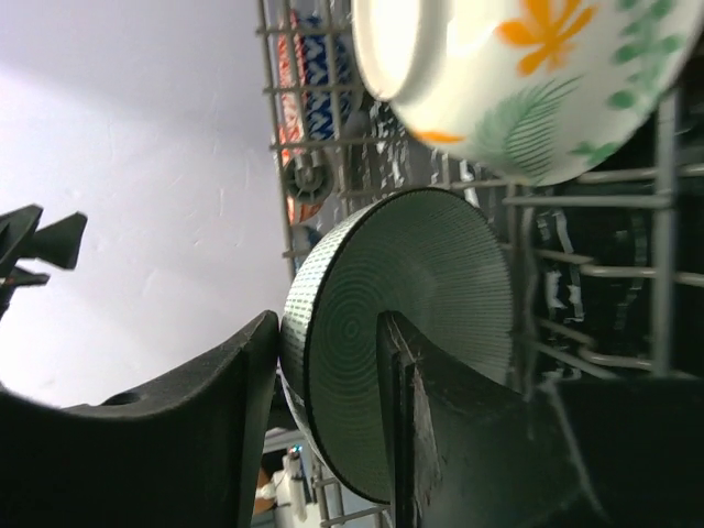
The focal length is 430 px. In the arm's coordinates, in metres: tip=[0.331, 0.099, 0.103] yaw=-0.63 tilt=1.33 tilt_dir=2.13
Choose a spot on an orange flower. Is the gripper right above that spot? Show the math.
Orange flower: pixel (543, 30)
Going straight down, the gripper lands at: (340, 315)
Gap right in the picture ~ 0.020 m
Gap up in the picture ~ 0.088 m
Picture right, in the arm's axes = (cos(yaw), sin(yaw)) = (cos(-0.63), sin(-0.63)) = (0.808, -0.589)
Picture up, in the arm's axes = (-sin(yaw), cos(yaw)) = (0.589, 0.808)
Move = gap right * picture right + gap up * picture up = 0.020 * (0.808, -0.589) + 0.088 * (0.589, 0.808) = (0.068, 0.059) m
New position = tip + move = (0.331, 0.099) + (0.068, 0.059) = (0.399, 0.158) m
Distance to move = sqrt(0.068**2 + 0.059**2) = 0.090 m
Lined up (within 0.02 m)? 0.090 >= 0.02, so no
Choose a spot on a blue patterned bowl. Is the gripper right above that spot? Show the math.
Blue patterned bowl: pixel (309, 46)
Going straight down, the gripper lands at: (340, 315)
Gap right in the picture ~ -0.225 m
Gap up in the picture ~ 0.075 m
Picture right, in the arm's axes = (cos(yaw), sin(yaw)) = (cos(-0.63), sin(-0.63)) = (0.808, -0.589)
Picture up, in the arm's axes = (-sin(yaw), cos(yaw)) = (0.589, 0.808)
Move = gap right * picture right + gap up * picture up = -0.225 * (0.808, -0.589) + 0.075 * (0.589, 0.808) = (-0.138, 0.193) m
New position = tip + move = (0.331, 0.099) + (-0.138, 0.193) = (0.193, 0.292) m
Distance to move = sqrt((-0.138)**2 + 0.193**2) = 0.237 m
Lined up (within 0.02 m)? 0.237 >= 0.02, so no
